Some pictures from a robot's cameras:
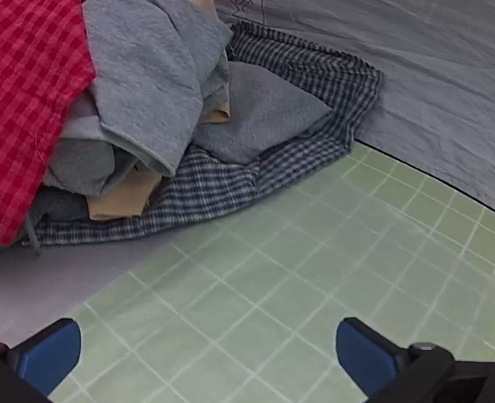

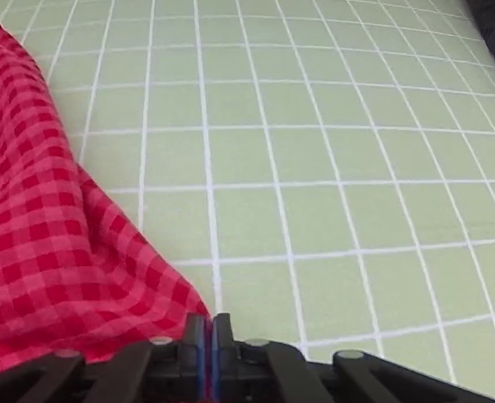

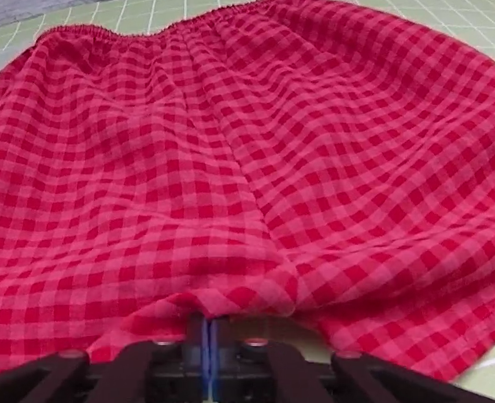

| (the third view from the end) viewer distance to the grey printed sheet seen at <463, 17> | 38.7 cm. |
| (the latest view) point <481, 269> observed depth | 17.5 cm. |
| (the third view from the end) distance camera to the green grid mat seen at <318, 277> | 34.1 cm. |
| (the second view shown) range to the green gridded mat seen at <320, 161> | 25.9 cm. |
